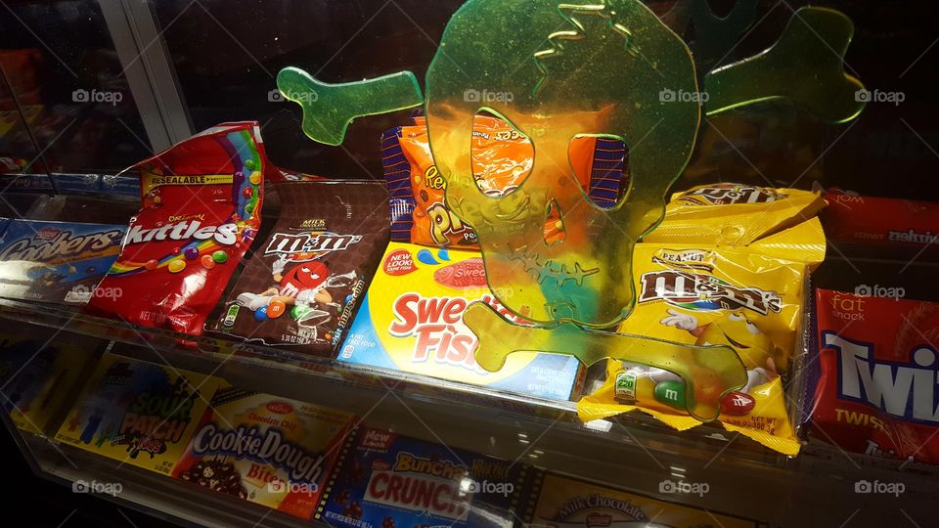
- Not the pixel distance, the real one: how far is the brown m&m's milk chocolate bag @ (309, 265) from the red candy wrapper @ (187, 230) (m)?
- 0.112 m.
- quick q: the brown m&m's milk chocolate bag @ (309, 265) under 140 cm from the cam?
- Yes.
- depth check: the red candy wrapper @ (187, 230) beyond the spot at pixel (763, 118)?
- Yes.
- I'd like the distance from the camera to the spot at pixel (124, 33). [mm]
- 736 mm.
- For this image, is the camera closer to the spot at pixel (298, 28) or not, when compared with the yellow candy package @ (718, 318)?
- No.
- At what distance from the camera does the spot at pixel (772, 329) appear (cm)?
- 55.0 cm.
